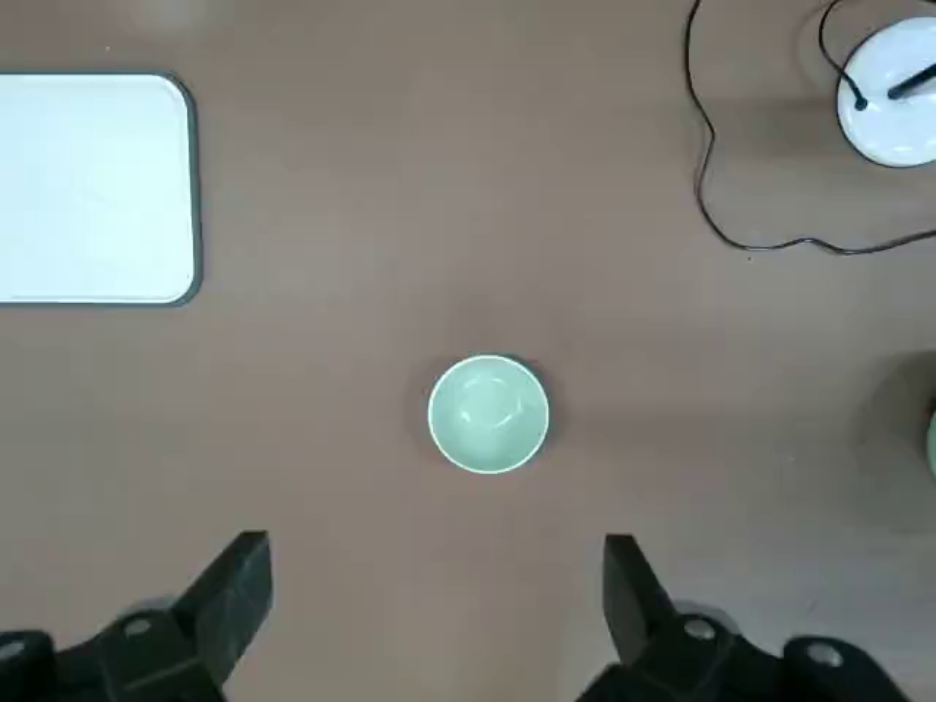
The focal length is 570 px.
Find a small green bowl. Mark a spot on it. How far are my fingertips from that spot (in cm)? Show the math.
Where the fingertips would meet: pixel (440, 543), depth ~ 15.6 cm
Small green bowl: pixel (489, 405), depth ~ 60.8 cm
Forward = object depth - fingertip depth = 60.8 - 15.6 = 45.2 cm
Right of the fingertips ~ 2.8 cm
Down from the fingertips ~ -0.1 cm
Straight-line distance = sqrt(forward**2 + right**2 + down**2) = sqrt(45.2**2 + 2.8**2 + (-0.1)**2) = 45.3 cm
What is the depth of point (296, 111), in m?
0.596
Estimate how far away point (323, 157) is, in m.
0.600
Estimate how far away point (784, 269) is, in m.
0.591
